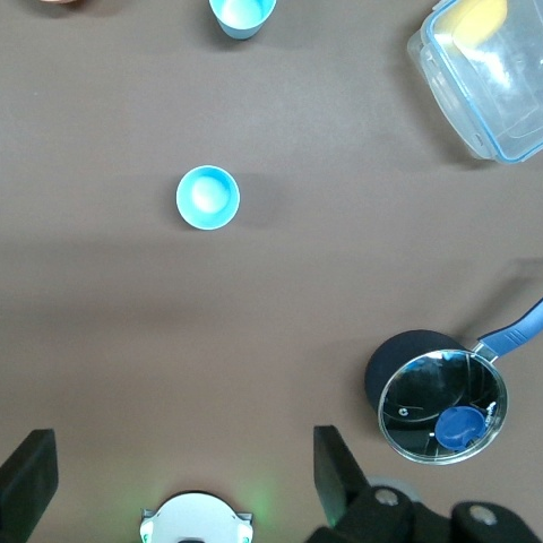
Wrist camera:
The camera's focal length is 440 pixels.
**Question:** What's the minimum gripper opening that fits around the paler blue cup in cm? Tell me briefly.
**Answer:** About 8.3 cm across.

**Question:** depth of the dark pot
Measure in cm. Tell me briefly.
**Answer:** Estimated at 59.6 cm.

